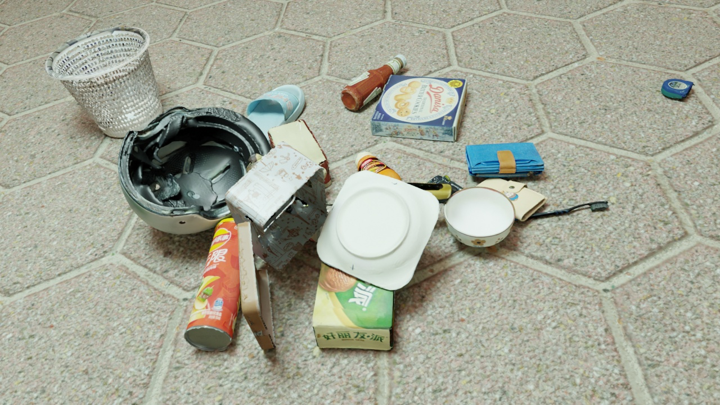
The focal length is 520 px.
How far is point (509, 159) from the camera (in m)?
0.95
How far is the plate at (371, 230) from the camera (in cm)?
76.7
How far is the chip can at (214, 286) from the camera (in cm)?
82.5
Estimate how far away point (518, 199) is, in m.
0.90
